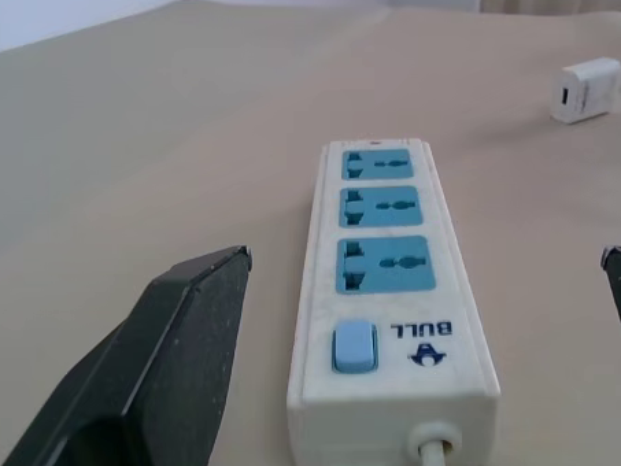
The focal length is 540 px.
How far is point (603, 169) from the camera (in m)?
0.32
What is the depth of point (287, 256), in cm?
25.4
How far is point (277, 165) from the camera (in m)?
0.34
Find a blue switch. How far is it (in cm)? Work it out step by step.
Pixel: (351, 346)
Edge pixels: (332, 347), (376, 347)
Apparent size = 376 - 332 = 44 px
Real size ≈ 1.2 cm
Depth = focal length · real size / apparent size = 540 · 1.2 / 44 = 14.7 cm
